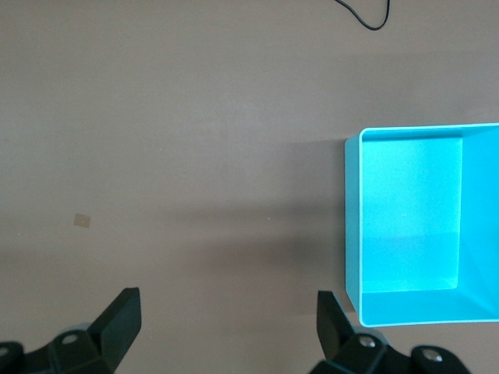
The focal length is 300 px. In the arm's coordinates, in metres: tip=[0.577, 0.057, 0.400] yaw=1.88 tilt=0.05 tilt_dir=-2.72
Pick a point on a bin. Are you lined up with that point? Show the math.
Bin: pixel (352, 226)
Where the gripper would land: (244, 206)
Offset right in the image ≈ 0.183 m
Offset up in the image ≈ -0.029 m
Image right, in the arm's axes = (cos(yaw), sin(yaw)) = (cos(1.88), sin(1.88)) = (-0.304, 0.953)
Image up, in the arm's axes = (-sin(yaw), cos(yaw)) = (-0.953, -0.304)
Move = offset right × image right + offset up × image up = 0.183 × (-0.304, 0.953) + (-0.029) × (-0.953, -0.304) = (-0.028, 0.183) m
Goal = tip + move = (0.577, 0.057) + (-0.028, 0.183) = (0.549, 0.240) m
Distance to move = √((-0.028)² + 0.183²) = 0.185 m
Lined up (within 0.02 m)? 0.185 ≥ 0.02, so no
